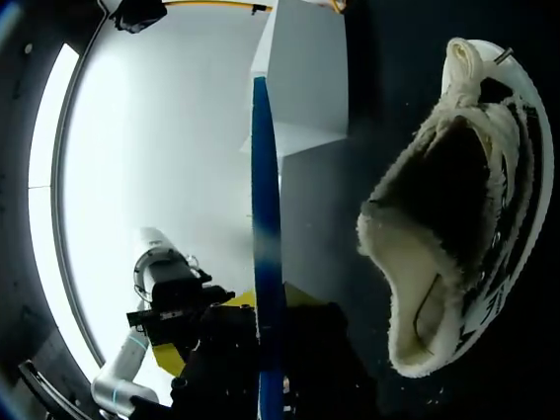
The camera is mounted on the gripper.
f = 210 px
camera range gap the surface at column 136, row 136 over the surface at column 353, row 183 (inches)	14.4
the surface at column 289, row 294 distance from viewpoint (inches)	3.9
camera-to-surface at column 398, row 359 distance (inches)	4.7
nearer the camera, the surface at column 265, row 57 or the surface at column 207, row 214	surface at column 265, row 57
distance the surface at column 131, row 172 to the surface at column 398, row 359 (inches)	37.1
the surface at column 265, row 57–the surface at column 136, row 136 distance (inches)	22.9
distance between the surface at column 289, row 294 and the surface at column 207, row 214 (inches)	30.0
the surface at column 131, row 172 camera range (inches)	26.9
